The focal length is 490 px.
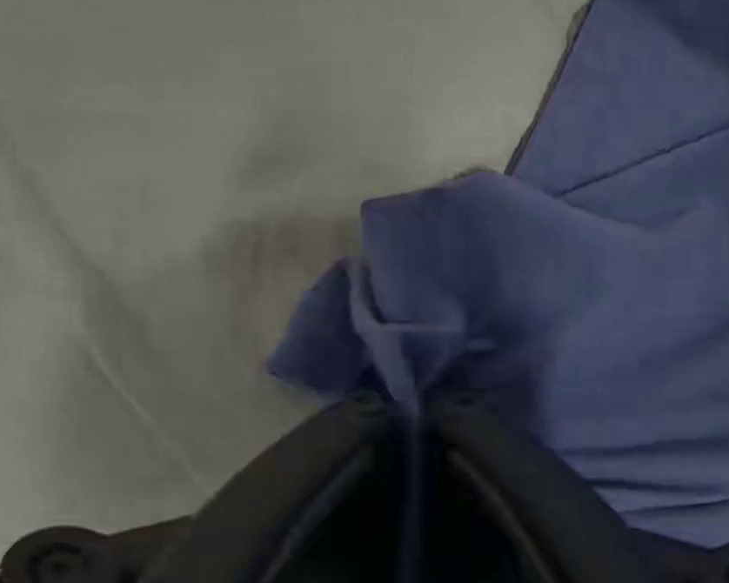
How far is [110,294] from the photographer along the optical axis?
0.115 metres

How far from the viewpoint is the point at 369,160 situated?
0.128 metres

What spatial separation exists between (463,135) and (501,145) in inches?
0.45

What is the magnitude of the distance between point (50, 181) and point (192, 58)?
0.183ft

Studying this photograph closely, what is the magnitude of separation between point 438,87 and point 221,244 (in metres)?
0.077

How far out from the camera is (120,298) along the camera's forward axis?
116 mm

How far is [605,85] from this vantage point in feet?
0.491

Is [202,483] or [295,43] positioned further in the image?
[295,43]

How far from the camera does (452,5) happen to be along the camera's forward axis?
14.6cm

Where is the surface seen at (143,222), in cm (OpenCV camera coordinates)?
(-5.7, -1.5, 12.0)

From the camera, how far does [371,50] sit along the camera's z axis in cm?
13.8

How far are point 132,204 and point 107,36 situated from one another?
0.063 m

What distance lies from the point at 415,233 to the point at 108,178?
83 mm

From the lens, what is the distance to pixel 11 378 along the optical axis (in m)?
0.106

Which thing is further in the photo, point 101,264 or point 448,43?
point 448,43

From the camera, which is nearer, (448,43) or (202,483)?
(202,483)

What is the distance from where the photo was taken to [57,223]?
0.379 feet

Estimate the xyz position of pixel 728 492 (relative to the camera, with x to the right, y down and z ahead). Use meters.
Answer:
(0.108, 0.071, 0.121)

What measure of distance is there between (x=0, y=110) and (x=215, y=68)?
73 mm

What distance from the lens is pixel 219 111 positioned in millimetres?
127

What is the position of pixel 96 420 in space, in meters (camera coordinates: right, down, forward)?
(-0.064, 0.034, 0.109)
